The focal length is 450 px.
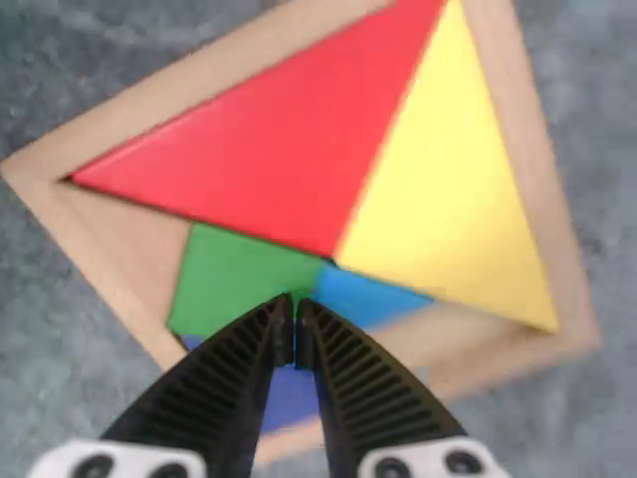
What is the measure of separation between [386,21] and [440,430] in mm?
92

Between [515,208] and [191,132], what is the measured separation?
92mm

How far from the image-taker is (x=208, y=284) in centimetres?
13.5

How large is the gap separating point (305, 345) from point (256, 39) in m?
0.078

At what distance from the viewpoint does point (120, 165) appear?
0.123 m

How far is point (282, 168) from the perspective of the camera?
0.410 feet

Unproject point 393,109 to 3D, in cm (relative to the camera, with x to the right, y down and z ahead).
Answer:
(2.1, -3.3, 11.9)

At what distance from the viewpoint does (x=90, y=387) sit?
15.6 centimetres

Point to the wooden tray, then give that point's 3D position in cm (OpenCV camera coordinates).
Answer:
(200, 75), at (-2.9, -4.0, 11.5)

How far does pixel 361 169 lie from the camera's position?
0.411 ft

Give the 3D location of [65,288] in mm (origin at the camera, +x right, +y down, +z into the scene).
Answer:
(-77, 17, 141)

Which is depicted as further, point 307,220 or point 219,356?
point 307,220

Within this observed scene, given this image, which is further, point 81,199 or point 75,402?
point 75,402

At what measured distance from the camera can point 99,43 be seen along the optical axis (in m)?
0.115

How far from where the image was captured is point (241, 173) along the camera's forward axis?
0.125 meters

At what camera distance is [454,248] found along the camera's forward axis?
0.133 metres

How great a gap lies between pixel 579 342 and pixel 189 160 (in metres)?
0.132
